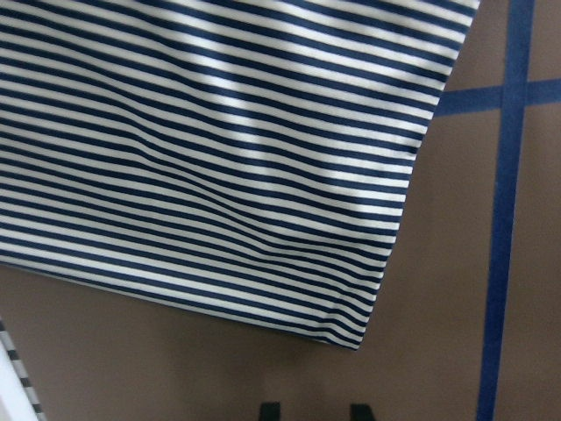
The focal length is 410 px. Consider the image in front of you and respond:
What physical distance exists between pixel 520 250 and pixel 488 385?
83 millimetres

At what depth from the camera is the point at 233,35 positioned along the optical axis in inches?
6.27

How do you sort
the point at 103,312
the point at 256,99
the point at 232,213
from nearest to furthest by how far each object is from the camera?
1. the point at 256,99
2. the point at 232,213
3. the point at 103,312

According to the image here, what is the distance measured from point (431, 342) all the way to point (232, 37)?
0.180 metres

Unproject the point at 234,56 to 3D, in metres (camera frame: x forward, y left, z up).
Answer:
(0.162, 0.019, 0.061)

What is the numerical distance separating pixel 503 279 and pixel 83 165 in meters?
0.210

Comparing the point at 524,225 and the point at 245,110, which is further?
the point at 524,225

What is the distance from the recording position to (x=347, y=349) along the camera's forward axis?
8.55 inches

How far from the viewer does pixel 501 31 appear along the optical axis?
16.5 centimetres

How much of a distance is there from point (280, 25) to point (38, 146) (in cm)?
12.0

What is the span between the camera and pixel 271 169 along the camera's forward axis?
178 mm

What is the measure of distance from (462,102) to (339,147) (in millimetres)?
57

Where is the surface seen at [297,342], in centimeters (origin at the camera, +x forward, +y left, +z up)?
(21.6, -0.9, -7.1)

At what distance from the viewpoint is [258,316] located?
0.678 ft

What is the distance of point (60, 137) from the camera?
180 millimetres

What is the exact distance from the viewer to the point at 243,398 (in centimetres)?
22.7

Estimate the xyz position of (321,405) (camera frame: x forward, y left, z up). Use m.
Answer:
(0.229, -0.022, -0.111)

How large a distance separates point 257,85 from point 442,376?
0.183 m

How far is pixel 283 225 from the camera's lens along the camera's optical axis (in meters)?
0.185

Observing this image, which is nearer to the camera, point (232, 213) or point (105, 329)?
point (232, 213)

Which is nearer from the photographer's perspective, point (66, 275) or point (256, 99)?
point (256, 99)

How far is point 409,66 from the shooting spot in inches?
6.42

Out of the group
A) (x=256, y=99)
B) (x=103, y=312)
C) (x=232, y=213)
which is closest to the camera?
(x=256, y=99)
